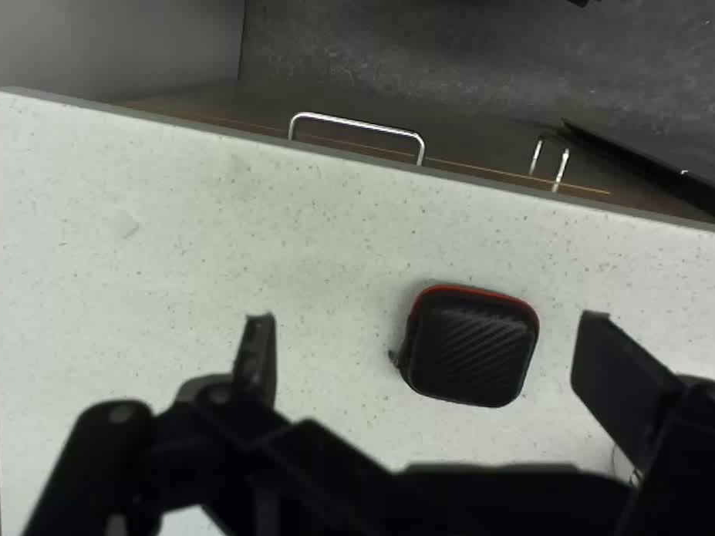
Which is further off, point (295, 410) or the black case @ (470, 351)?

I think point (295, 410).

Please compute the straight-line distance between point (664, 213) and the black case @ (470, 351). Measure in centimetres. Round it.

It comes to 14 centimetres.

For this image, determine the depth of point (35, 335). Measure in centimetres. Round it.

Somewhere near 39 centimetres.

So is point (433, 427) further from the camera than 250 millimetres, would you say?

Yes

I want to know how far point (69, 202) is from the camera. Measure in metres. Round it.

That's 0.36 metres.

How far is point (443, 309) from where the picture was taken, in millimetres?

Looks like 336 millimetres.

